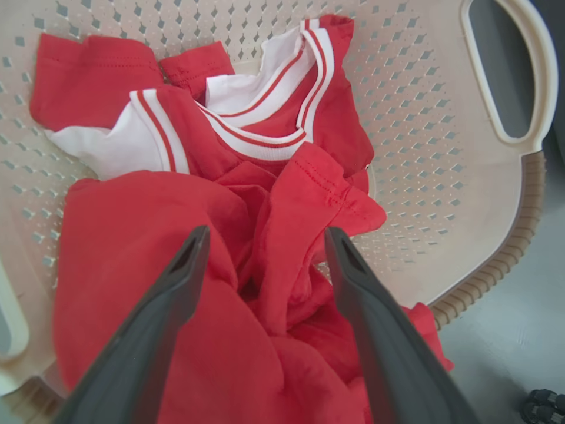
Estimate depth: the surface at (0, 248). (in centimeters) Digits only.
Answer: 10.6
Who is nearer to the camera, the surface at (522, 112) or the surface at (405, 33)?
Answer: surface at (405, 33)
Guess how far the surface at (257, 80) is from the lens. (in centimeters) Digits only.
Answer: 23.9
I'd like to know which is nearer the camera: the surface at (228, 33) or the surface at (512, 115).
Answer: surface at (228, 33)
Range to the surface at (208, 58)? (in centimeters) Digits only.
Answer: 21.9
